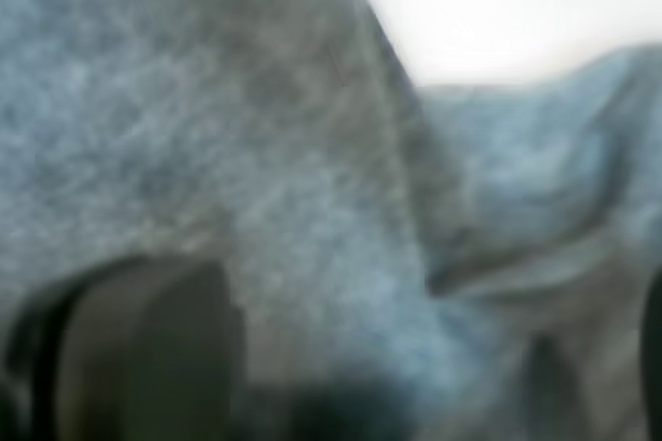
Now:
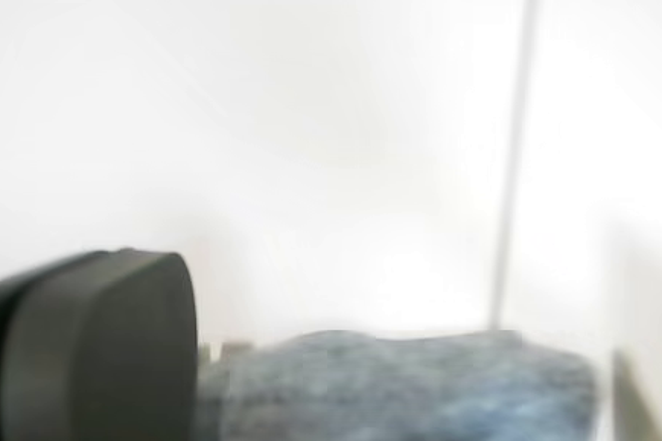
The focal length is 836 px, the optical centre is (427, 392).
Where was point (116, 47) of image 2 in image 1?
out of view
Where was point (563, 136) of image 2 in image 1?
out of view
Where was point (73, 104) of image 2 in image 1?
out of view
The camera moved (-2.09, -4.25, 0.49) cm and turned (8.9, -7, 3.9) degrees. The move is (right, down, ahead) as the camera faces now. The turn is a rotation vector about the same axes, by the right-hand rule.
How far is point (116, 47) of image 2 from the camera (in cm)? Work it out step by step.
In image 1: out of view, so can't triangulate
Depth by eye ~ 15.6 cm
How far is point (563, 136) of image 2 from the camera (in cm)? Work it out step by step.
In image 1: out of view, so can't triangulate
Depth by eye ~ 15.6 cm
